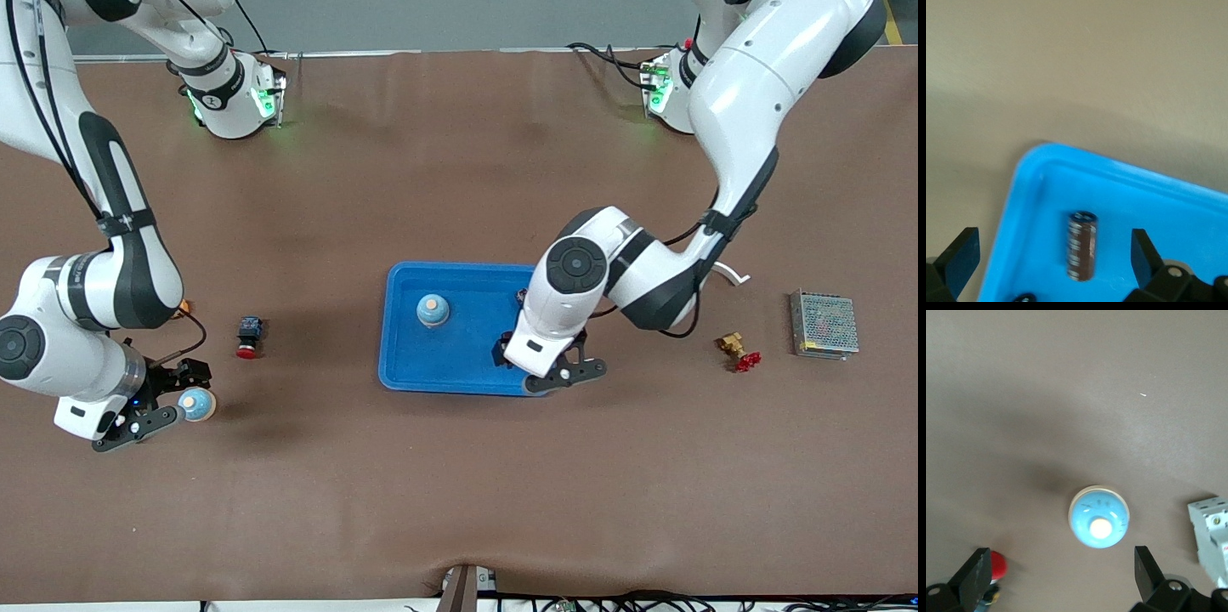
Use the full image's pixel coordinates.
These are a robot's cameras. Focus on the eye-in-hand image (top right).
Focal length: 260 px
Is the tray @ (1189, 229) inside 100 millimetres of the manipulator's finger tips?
no

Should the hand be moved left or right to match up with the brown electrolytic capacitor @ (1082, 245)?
right

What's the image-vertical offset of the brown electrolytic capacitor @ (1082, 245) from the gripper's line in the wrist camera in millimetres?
down by 43

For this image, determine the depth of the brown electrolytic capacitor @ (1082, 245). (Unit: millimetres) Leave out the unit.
250

